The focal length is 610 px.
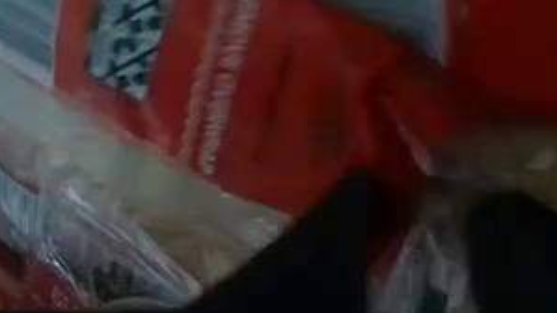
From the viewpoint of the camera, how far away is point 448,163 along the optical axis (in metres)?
0.100

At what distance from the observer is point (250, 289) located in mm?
66

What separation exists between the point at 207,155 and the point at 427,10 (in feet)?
0.169

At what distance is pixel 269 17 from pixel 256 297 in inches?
2.36

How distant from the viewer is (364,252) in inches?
3.38

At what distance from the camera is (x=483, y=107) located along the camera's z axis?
3.97 inches

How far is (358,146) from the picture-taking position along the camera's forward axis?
0.105 metres

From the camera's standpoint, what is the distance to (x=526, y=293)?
0.245 feet

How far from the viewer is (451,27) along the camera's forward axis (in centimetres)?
10.1

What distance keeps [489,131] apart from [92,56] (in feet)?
0.275

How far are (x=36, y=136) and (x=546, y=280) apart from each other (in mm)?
125

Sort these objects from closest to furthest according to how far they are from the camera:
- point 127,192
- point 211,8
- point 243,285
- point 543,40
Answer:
point 243,285
point 543,40
point 211,8
point 127,192

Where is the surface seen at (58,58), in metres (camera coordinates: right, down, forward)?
(-0.048, -0.022, 0.140)

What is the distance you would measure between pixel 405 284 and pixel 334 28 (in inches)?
1.91

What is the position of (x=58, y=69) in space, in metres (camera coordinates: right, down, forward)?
(-0.048, -0.020, 0.141)

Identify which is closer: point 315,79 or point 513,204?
point 513,204

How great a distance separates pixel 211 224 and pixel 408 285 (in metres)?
0.044

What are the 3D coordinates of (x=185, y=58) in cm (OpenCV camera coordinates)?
(-1.8, -1.9, 12.0)

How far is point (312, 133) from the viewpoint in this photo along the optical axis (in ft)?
0.361

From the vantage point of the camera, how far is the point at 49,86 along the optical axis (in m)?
0.145

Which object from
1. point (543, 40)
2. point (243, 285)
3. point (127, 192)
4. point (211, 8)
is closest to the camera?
point (243, 285)

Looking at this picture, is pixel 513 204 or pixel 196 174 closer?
pixel 513 204

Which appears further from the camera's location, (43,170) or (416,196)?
(43,170)
